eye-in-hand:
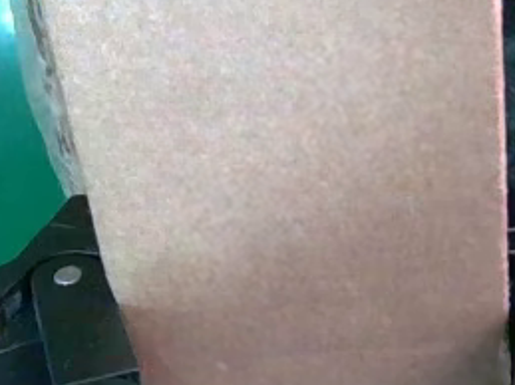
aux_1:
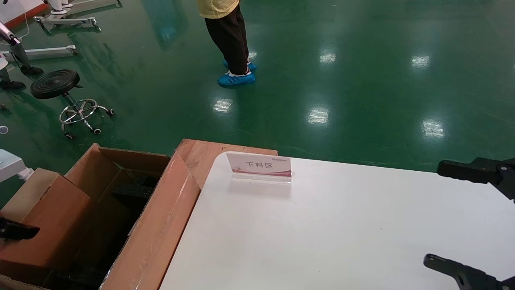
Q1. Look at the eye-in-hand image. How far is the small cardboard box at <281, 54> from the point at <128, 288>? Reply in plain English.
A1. My estimate is 0.039 metres.

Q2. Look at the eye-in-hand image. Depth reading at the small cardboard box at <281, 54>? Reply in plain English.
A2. 0.103 metres, roughly.

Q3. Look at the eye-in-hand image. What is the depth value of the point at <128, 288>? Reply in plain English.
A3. About 0.118 metres from the camera.

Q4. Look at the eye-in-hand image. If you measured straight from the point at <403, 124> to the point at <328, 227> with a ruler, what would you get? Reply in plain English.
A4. About 0.017 metres, straight-line.

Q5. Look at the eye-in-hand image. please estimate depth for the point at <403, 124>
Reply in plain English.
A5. Its depth is about 0.107 metres.

